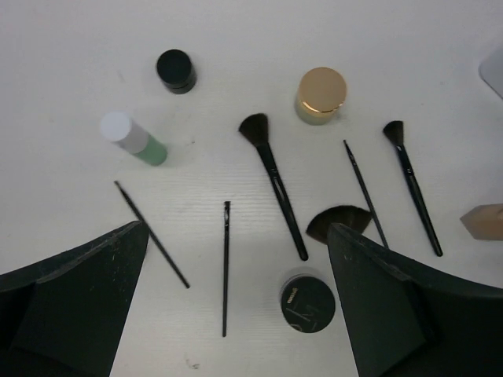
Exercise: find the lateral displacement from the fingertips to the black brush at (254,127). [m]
right: 0.012 m
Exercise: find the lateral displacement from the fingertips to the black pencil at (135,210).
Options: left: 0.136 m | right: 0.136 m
left: 0.136 m
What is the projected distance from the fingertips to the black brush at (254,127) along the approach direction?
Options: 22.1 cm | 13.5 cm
22.1 cm
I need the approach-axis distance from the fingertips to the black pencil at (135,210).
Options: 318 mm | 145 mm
145 mm
